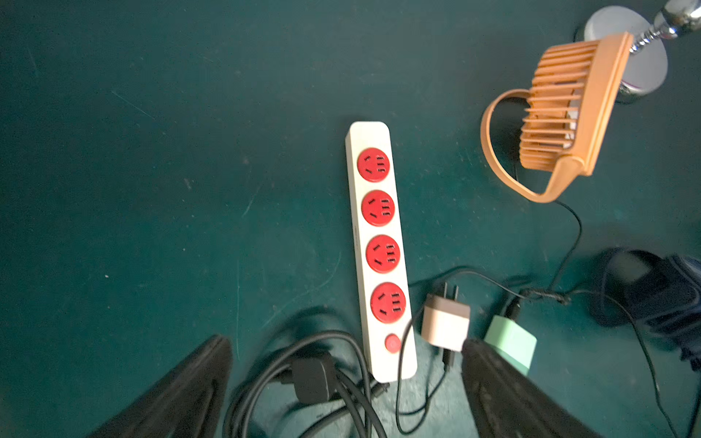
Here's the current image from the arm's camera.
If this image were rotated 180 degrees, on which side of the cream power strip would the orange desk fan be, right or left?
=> left
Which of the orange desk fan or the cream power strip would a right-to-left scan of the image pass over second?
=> the cream power strip
